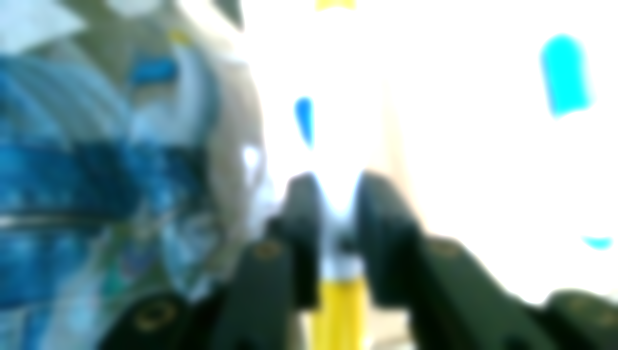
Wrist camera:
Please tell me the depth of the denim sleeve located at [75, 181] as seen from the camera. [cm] about 21.4 cm
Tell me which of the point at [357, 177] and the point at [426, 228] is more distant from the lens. the point at [426, 228]
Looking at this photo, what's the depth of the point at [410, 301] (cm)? about 8.2 cm
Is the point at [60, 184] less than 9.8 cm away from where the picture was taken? no
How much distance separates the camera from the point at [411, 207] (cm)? about 22.1 cm
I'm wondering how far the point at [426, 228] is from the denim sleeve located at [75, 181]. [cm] about 24.4 cm
